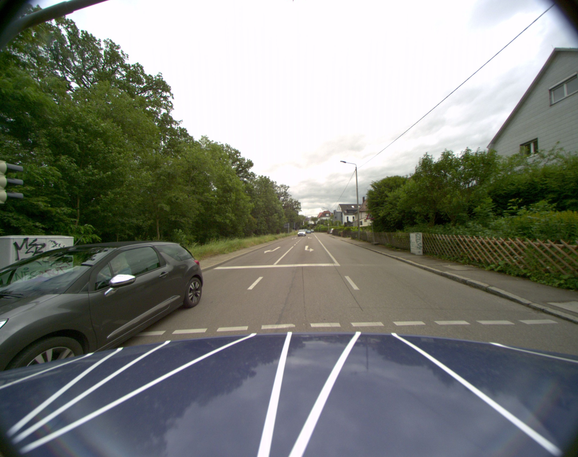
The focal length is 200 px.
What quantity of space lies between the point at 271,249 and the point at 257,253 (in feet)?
9.43

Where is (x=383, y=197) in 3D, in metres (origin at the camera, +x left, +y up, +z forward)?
(-7.03, 2.49, 15.33)

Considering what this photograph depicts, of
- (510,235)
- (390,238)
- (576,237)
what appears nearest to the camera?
(576,237)

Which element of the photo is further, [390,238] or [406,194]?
[390,238]

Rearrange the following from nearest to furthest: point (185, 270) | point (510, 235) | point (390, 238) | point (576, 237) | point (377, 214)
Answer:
point (185, 270) → point (576, 237) → point (510, 235) → point (390, 238) → point (377, 214)

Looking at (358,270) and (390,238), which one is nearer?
(358,270)

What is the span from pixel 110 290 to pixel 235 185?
2315cm

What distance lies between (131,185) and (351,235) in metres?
23.9

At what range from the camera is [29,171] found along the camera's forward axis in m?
7.12

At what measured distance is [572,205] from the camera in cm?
717

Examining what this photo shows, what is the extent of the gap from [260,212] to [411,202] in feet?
122

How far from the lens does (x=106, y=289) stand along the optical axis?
2593 millimetres

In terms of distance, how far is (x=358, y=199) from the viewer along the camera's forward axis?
23026 millimetres

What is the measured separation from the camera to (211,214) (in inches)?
944

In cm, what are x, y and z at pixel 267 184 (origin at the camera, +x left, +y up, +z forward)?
(511, 1009, 4473)

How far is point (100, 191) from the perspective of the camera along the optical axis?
440 inches

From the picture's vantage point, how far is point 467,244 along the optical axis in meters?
7.20

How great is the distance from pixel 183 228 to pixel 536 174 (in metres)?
21.0

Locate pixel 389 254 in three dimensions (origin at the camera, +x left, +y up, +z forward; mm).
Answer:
(-5721, -1375, 11639)

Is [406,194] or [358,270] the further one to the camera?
[406,194]

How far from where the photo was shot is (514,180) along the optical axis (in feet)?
30.8

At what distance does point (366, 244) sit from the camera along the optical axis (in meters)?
18.5

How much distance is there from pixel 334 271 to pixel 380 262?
3.32 meters
